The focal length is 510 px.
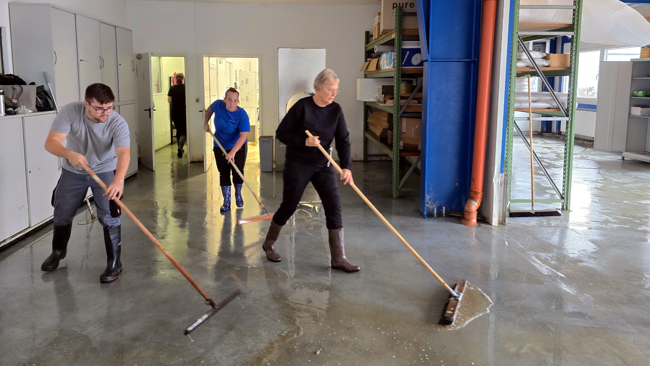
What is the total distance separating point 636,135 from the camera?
10.5 metres

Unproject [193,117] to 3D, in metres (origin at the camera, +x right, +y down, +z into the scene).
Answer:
(-2.65, -1.32, 10.23)

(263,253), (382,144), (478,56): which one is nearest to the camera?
(263,253)

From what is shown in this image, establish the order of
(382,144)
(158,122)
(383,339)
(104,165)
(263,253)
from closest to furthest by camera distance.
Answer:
(383,339) → (104,165) → (263,253) → (382,144) → (158,122)

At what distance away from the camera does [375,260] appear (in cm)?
455

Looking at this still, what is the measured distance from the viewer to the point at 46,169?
5.59 meters

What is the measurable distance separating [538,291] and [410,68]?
3.81 metres

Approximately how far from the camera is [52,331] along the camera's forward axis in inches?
125

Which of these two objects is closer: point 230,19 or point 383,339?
point 383,339

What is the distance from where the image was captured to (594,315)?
3.44 m

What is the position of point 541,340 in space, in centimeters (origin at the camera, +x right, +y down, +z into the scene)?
(132, 96, 310)

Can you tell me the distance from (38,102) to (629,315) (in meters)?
6.00

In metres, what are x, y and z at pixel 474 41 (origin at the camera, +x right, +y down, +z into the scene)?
(1.64, -1.55, 5.57)

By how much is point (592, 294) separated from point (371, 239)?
2070 mm

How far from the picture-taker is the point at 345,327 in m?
3.26

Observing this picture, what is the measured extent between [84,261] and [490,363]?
3.46 metres

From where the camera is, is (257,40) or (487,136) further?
(257,40)

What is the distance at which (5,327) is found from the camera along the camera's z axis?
10.6 feet

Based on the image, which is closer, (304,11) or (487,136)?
(487,136)

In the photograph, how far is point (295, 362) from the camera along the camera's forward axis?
2.86 metres

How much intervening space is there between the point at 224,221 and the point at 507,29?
3.73 metres

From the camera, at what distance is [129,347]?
299 centimetres

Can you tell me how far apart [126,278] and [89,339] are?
101 cm
